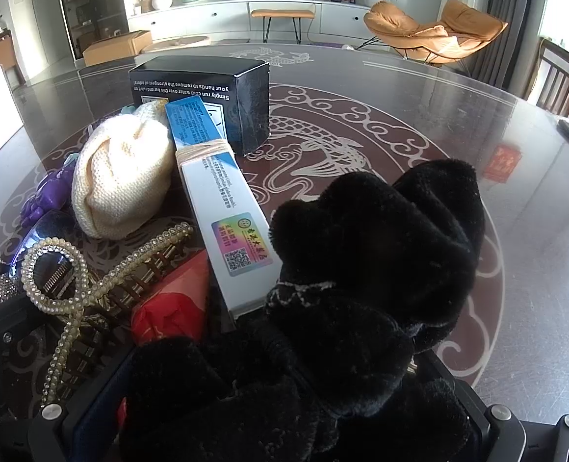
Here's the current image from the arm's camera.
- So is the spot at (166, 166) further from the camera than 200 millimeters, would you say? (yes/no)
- no
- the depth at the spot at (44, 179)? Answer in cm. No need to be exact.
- That's 14 centimeters.
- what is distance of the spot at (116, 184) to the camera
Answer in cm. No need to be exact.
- Looks like 11 centimeters.
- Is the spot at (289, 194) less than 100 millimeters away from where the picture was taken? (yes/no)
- no
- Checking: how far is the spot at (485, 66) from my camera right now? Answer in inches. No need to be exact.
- Looks like 70 inches.
